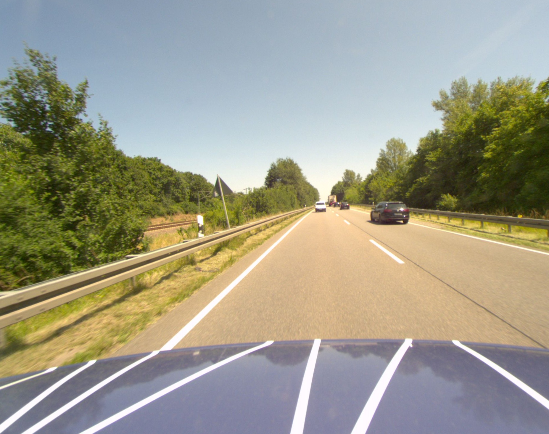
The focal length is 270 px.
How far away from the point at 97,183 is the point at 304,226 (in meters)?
12.4

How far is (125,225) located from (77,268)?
143cm

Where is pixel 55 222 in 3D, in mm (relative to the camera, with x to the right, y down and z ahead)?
(-5650, 113, 8262)

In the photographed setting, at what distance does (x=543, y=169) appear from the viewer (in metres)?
13.1

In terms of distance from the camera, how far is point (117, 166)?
27.4ft

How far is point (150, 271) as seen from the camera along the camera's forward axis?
17.5ft

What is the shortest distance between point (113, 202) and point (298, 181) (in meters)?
58.6

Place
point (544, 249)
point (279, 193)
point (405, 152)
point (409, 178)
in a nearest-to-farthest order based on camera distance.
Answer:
point (544, 249)
point (409, 178)
point (279, 193)
point (405, 152)

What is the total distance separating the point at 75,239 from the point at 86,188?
1.39 m

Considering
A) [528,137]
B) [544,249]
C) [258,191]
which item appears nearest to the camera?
[544,249]

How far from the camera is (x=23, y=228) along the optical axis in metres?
7.05

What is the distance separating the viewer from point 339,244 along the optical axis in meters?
10.3

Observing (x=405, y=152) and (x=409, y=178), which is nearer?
(x=409, y=178)

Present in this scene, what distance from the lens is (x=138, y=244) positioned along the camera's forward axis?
8903 millimetres

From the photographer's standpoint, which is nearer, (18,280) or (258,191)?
(18,280)

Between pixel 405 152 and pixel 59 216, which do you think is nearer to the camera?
pixel 59 216

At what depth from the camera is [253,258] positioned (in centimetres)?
862

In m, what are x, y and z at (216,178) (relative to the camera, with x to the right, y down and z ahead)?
(-1.98, -1.43, 10.38)

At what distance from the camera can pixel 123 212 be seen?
892 cm

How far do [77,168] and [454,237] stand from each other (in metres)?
13.0

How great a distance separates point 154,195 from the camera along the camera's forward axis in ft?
218

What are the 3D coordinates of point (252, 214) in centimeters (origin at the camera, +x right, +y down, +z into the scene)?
(-217, -37, 3192)

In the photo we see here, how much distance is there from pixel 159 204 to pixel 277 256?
250ft
